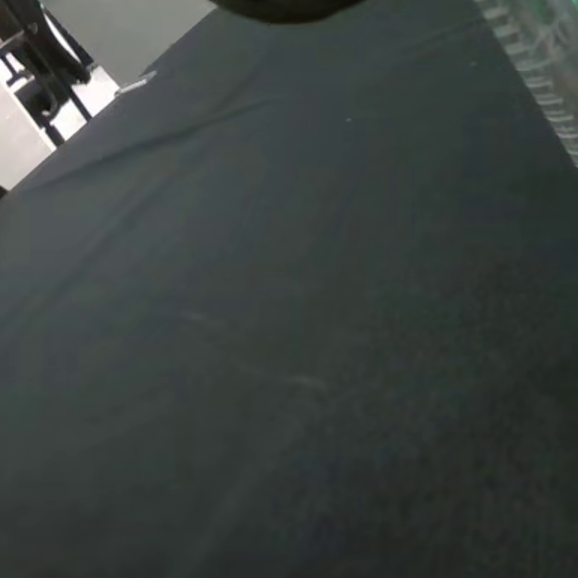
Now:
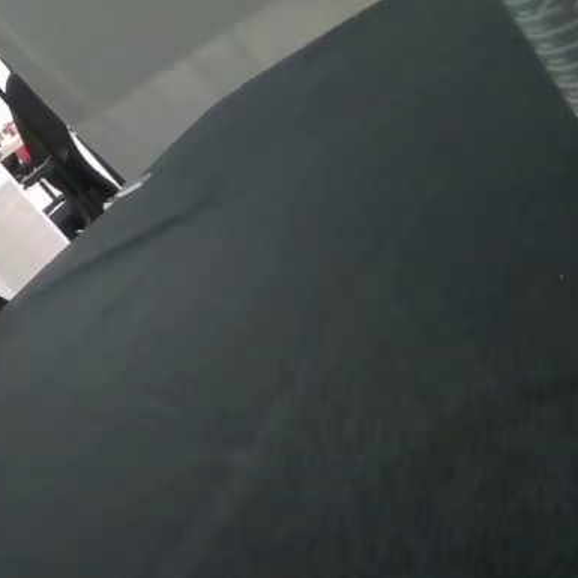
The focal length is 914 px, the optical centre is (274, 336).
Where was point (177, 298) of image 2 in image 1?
[208, 208]
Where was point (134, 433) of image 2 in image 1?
[180, 337]
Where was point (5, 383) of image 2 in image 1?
[23, 274]
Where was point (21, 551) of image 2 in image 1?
[76, 437]
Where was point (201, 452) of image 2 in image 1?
[257, 361]
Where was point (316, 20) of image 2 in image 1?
out of view
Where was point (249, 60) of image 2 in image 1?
out of view
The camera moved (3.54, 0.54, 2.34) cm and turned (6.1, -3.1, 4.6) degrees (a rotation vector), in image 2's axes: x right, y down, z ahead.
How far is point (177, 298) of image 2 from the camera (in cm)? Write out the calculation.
In image 1: (208, 208)
Lens distortion: small
Without the rotation = (208, 208) rotated by (-6.1, 3.1, -4.6) degrees = (252, 310)
Shift in x = 252 - 177 = 75 px
Pixels from centre = 252 - 274 = -22 px
Depth = (focal length * move right - pixels from centre * move ahead) / shift = (914 * 3.54 - (-22) * 2.34) / 75 = (3235.56 - (-51.48)) / 75 = 3287.04 / 75 = 43.8 cm
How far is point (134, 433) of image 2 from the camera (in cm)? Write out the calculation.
In image 1: (180, 337)
Lens distortion: small
Without the rotation = (180, 337) rotated by (-6.1, 3.1, -4.6) degrees = (234, 440)
Shift in x = 234 - 134 = 100 px
Pixels from centre = 234 - 274 = -40 px
Depth = (focal length * move right - pixels from centre * move ahead) / shift = (914 * 3.54 - (-40) * 2.34) / 100 = (3235.56 - (-93.6)) / 100 = 3329.16 / 100 = 33.3 cm
